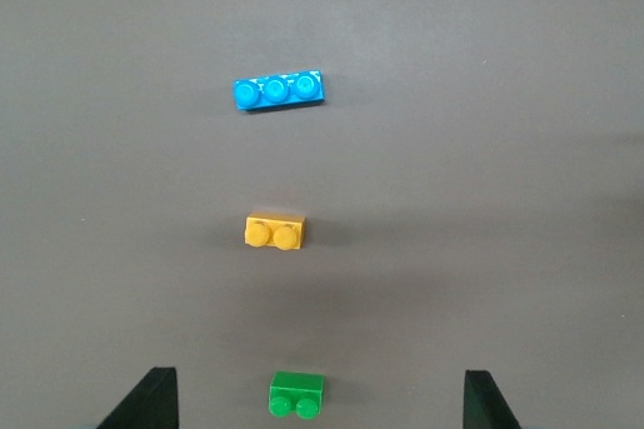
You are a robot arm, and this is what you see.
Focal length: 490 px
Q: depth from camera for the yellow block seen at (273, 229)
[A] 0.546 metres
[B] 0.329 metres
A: [A] 0.546 metres
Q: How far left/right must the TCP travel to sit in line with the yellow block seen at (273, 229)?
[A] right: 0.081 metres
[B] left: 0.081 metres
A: [B] left: 0.081 metres
